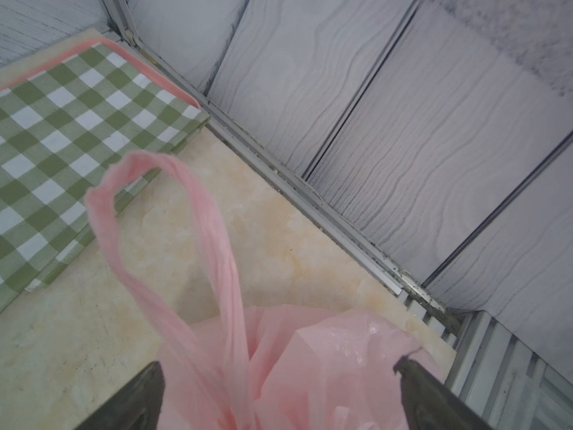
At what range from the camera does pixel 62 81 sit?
0.33 m

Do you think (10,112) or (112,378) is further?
(10,112)

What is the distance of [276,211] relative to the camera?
321 millimetres

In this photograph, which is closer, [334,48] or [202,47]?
[334,48]

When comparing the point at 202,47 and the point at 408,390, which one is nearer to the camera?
the point at 408,390

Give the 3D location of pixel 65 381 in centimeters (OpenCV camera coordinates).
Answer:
(-21.2, 14.8, 22.0)

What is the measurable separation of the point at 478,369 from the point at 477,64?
0.31 metres

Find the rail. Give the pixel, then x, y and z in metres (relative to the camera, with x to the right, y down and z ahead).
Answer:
[317,208], at (0.044, -0.008, 0.338)

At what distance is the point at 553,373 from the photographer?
0.960 feet

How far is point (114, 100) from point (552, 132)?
0.47 meters

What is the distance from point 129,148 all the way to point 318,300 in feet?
0.96

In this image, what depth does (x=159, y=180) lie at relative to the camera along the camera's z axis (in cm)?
30.8

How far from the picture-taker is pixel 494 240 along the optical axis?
264 mm

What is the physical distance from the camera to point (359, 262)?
0.32m

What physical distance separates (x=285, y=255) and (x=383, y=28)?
23.4 centimetres

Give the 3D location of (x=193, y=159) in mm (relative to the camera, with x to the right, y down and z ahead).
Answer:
(-126, -68, 329)

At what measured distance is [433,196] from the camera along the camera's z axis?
0.28 metres

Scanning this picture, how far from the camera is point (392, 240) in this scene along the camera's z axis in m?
0.34

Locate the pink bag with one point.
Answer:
(335, 353)
